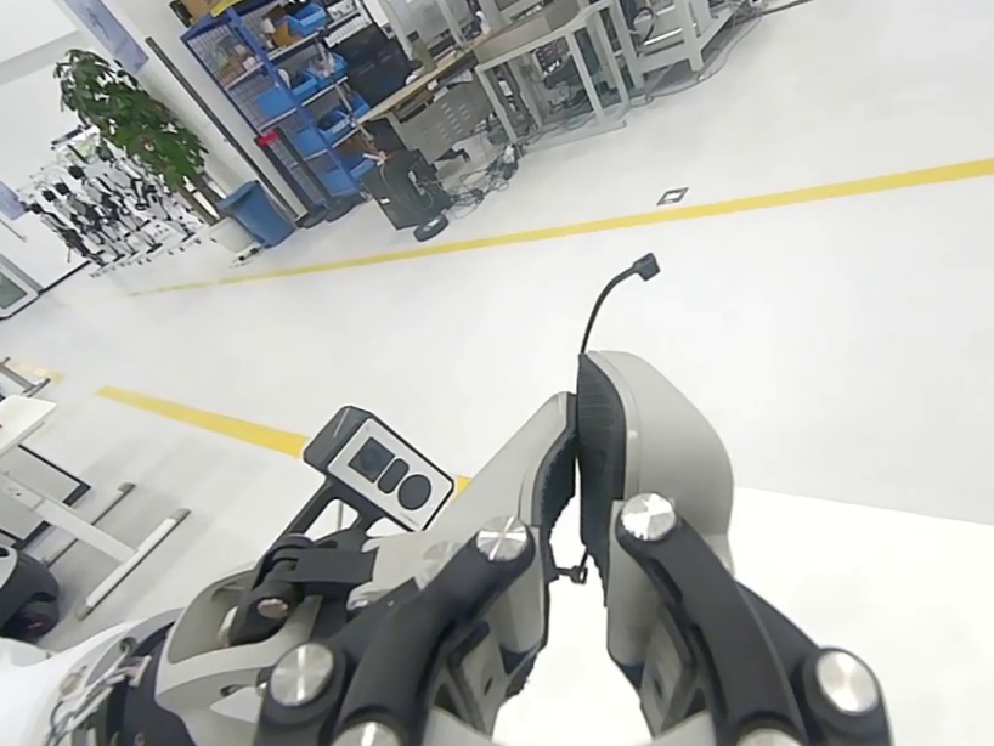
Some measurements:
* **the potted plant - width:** 1.7 feet
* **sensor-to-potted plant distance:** 13.7 feet
